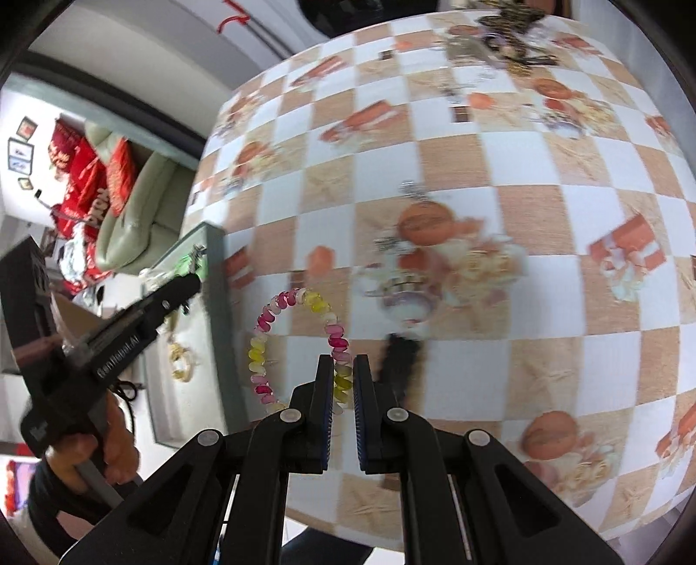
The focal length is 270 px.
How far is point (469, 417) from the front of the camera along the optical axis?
0.564ft

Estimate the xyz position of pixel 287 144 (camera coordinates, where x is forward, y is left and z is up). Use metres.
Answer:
(0.311, 0.072, 0.203)

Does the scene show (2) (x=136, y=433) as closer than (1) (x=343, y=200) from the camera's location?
No

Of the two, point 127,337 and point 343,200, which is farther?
point 343,200

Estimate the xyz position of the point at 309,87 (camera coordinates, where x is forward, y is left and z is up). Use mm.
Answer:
(317, 49, 323)

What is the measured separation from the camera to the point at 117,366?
10.0cm

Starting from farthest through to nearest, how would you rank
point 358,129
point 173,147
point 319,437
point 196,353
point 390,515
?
1. point 173,147
2. point 196,353
3. point 358,129
4. point 390,515
5. point 319,437

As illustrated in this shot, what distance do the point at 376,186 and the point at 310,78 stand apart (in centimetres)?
26.9

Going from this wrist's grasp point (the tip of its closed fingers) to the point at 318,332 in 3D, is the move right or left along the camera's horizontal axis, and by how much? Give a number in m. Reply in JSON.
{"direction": "left", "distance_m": 0.022}

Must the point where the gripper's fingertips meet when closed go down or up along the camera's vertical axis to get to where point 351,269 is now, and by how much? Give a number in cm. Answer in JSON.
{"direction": "up", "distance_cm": 6.1}

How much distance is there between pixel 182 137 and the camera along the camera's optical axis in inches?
30.94

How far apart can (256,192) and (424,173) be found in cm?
21.4

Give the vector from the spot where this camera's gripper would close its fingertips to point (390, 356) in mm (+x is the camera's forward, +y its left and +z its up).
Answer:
(73, -37, -10)

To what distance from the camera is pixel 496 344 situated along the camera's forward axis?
173 mm

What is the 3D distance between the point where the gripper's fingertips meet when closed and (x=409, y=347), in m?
0.09

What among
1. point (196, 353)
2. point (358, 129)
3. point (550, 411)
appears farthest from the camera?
point (196, 353)

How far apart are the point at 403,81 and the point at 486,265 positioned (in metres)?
0.25

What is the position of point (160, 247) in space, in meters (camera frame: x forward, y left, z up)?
(0.947, 0.776, 0.215)

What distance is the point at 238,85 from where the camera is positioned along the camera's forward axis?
698mm

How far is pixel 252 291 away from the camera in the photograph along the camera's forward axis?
29.2 centimetres

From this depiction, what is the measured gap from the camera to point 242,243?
0.31 m

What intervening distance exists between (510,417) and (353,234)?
0.675ft

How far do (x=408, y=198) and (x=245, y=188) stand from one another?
0.759 ft

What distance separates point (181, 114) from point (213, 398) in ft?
3.38

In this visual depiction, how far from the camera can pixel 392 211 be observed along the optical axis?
0.23 metres

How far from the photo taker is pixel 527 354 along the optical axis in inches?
6.29

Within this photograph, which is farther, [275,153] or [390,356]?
[275,153]
